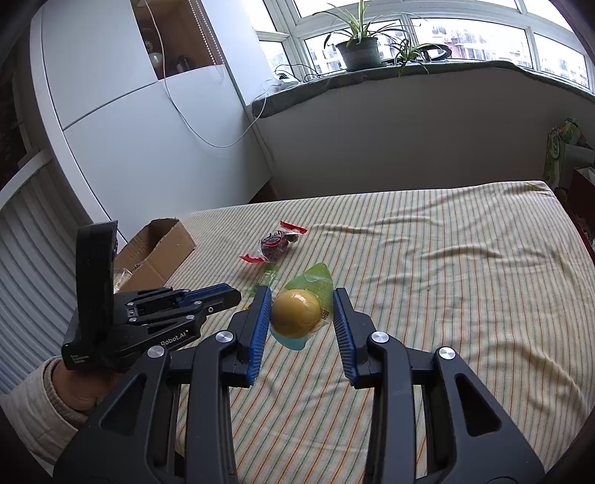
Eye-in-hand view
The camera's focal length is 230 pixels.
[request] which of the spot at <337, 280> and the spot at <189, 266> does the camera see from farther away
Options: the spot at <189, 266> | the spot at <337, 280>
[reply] the spot at <189, 266>
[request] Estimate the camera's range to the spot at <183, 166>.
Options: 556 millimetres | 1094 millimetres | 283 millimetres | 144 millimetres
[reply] 556 millimetres
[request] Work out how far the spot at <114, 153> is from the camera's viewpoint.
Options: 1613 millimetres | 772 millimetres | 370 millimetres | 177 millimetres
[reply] 370 millimetres
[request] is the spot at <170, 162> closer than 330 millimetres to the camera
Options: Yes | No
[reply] No
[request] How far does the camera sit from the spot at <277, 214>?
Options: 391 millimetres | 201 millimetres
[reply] 391 millimetres
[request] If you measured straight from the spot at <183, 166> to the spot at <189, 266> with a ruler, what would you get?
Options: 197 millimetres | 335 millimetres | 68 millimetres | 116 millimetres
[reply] 335 millimetres
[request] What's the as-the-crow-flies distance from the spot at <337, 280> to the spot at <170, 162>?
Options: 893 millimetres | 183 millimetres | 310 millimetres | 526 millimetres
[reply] 526 millimetres
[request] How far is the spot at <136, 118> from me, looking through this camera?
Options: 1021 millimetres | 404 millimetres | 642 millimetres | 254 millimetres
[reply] 404 millimetres
